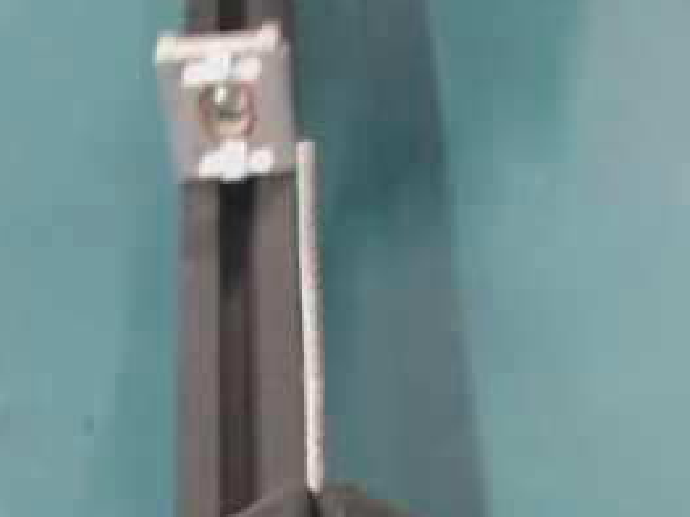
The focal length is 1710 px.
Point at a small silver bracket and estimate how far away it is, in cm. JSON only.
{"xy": [226, 95], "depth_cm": 26.9}
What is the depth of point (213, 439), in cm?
25.0
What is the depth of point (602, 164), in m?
0.328
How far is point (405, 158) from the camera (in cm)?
33.4
